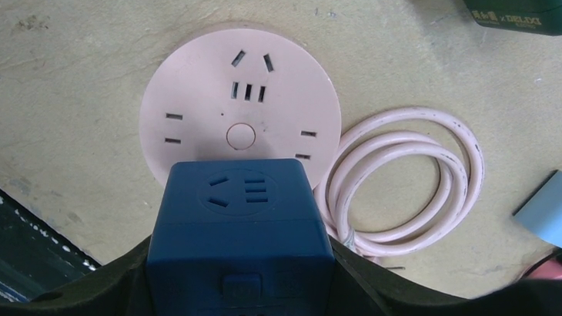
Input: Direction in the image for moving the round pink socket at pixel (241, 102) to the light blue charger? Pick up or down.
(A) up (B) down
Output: (B)
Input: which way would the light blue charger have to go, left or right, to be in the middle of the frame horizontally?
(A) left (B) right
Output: (A)
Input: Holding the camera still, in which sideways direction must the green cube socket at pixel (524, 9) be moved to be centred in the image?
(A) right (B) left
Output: (B)
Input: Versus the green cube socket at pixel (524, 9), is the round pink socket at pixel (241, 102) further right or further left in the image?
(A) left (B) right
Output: (A)
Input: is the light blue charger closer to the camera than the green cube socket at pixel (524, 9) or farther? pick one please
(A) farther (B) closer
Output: (A)
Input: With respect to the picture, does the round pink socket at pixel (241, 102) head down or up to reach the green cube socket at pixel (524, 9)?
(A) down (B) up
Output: (B)
